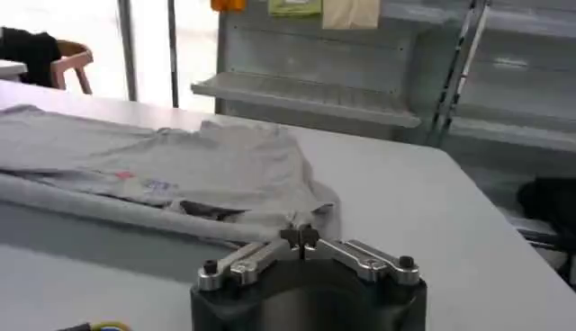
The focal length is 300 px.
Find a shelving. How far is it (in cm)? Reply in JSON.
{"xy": [371, 106], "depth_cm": 118.9}
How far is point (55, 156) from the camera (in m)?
0.40
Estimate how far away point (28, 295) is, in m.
0.21
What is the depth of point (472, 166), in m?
1.43
